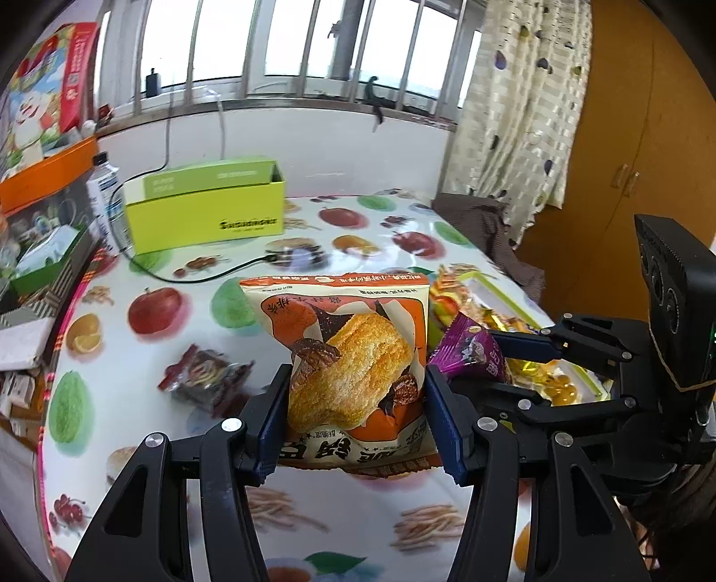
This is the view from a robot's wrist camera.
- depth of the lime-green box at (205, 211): 36.3 cm
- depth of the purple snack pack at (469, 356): 14.0 cm
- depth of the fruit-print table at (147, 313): 27.5 cm
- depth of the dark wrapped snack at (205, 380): 21.1 cm
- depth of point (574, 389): 25.2 cm
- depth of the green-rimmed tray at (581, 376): 27.5 cm
